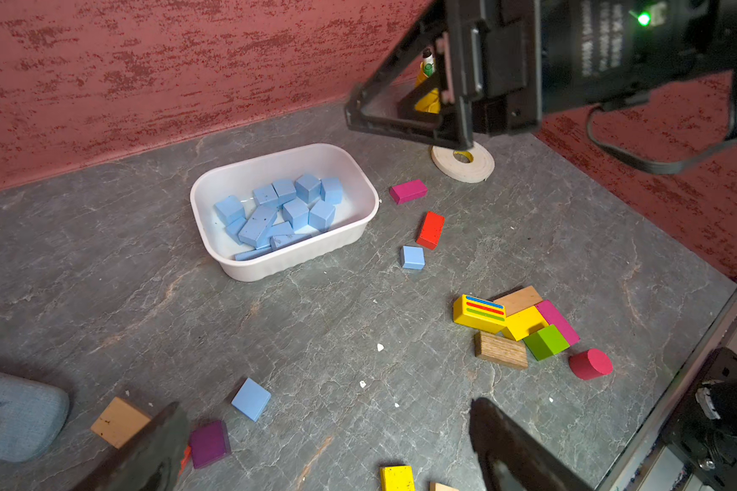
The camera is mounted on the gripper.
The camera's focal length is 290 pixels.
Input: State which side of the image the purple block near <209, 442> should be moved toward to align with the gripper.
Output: Right
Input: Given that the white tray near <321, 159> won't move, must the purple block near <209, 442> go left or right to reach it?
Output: Right
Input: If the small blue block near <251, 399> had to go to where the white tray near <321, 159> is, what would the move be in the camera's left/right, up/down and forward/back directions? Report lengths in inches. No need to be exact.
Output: 3 in to the right, 11 in up, 7 in forward
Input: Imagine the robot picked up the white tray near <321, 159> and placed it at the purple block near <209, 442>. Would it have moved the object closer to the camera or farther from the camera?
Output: Closer
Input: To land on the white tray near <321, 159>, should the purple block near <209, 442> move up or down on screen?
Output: Up
